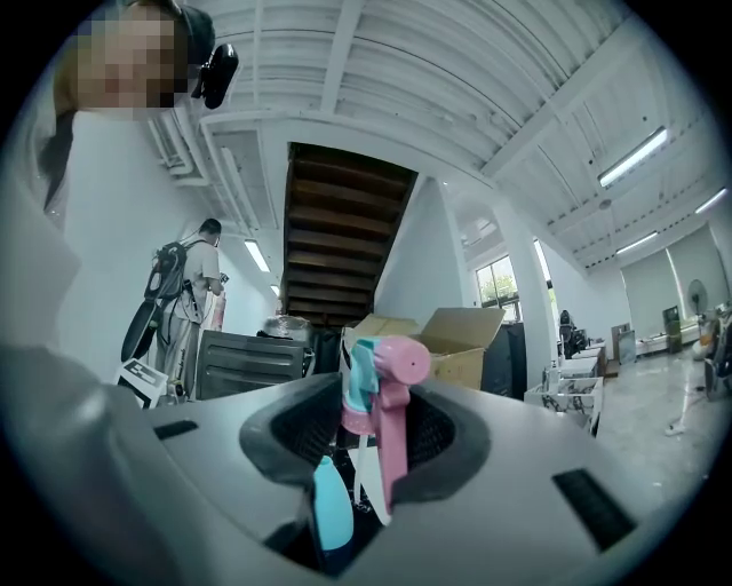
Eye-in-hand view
Prompt: Which of the point at (276, 174) and the point at (358, 291) is at the front, depth-wise?
Response: the point at (276, 174)

Prompt: Which is farther away in this picture, the point at (434, 319) or the point at (246, 268)?
Response: the point at (246, 268)

Prompt: What depth would a depth sensor at the camera report for the point at (476, 331)?
Response: 0.81 meters

Prompt: How far is the point at (380, 183) from where the picture was taken?
Response: 1.56 meters

Prompt: how far the point at (380, 183) from the point at (276, 174)
Response: 1.03 meters

Prompt: Let me know the depth of the point at (390, 158).
Response: 1.27 meters

